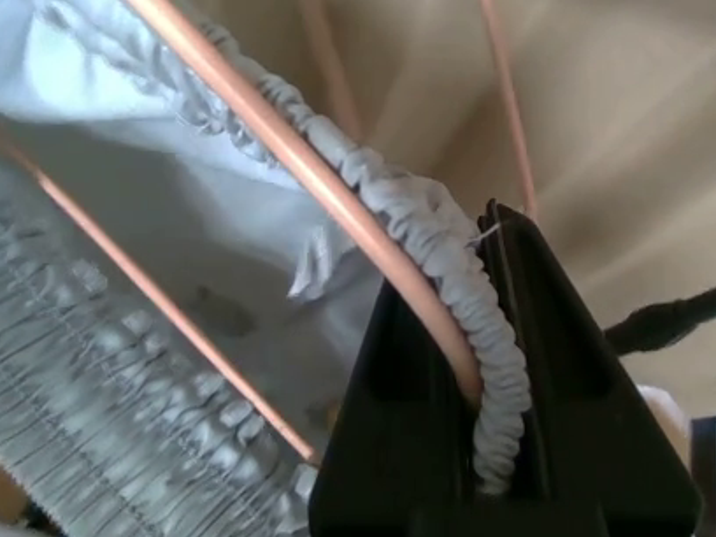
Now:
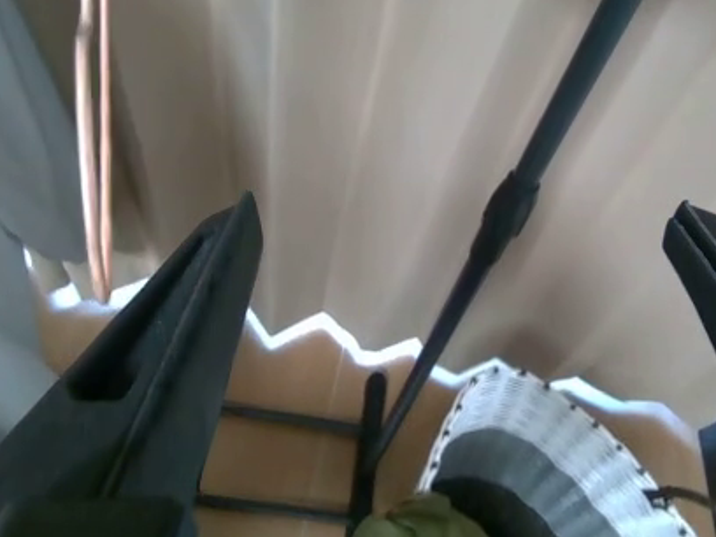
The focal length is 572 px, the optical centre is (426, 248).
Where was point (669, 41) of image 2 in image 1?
out of view
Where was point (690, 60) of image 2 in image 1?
out of view
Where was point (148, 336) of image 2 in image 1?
on the gripper
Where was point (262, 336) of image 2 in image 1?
hidden
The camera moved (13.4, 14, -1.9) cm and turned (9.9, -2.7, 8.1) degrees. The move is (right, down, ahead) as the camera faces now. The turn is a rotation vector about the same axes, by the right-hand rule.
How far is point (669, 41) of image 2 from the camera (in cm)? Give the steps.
Match in image 1: out of view, so can't triangulate
Depth: about 53.7 cm
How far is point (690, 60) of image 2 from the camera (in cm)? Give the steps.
Match in image 1: out of view, so can't triangulate
Depth: about 55.4 cm
